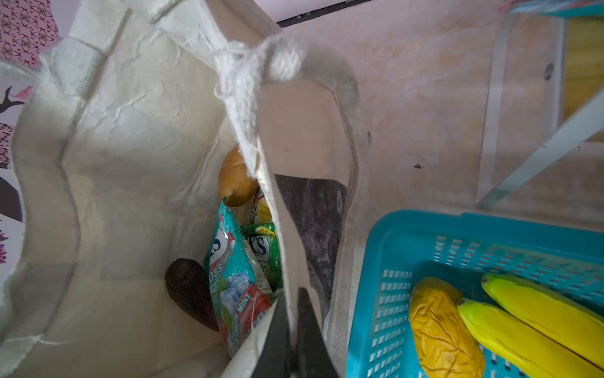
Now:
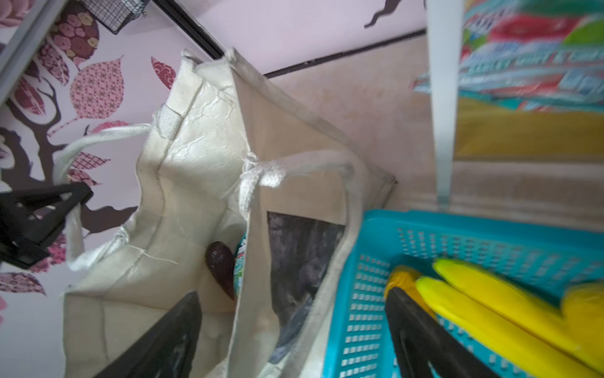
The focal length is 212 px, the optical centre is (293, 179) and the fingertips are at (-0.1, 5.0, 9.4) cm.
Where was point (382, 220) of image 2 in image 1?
[417, 225]
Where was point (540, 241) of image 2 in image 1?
out of view
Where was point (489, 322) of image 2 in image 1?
[566, 368]
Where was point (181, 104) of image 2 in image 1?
[99, 33]
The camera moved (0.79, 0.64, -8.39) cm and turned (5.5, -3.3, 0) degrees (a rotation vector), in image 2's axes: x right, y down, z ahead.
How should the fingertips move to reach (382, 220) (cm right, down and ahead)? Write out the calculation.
Match in image 1: (417, 225)
Lens distortion: small
Without the rotation = (417, 225) rotated by (-5.5, 3.3, 0) degrees = (438, 249)
Shift in x = 438 - 382 = 56 px
Pixels from centre = 438 - 293 = 145 px
Depth = (focal length * move right - pixels from centre * move ahead) / shift = (212 * 0.79 - 145 * (-8.39)) / 56 = (167.48 - (-1216.55)) / 56 = 1384.03 / 56 = 24.7 cm
Right of the camera ~ 10.4 cm
Down from the camera ~ 4.5 cm
Offset = (right, down, depth) - fingertips = (10.4, 4.5, 24.7) - (-0.1, 5.0, 9.4) = (10.5, -0.5, 15.3) cm
Between the fingers? no
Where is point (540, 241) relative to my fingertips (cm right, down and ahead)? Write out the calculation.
Match in image 1: out of view, so can't triangulate
Estimated depth ~ 16.8 cm
Right of the camera ~ 19.7 cm
Down from the camera ~ 4.6 cm
Offset = (right, down, depth) - fingertips = (19.7, 4.6, 16.8) - (-0.1, 5.0, 9.4) = (19.8, -0.4, 7.4) cm
Between the fingers? no
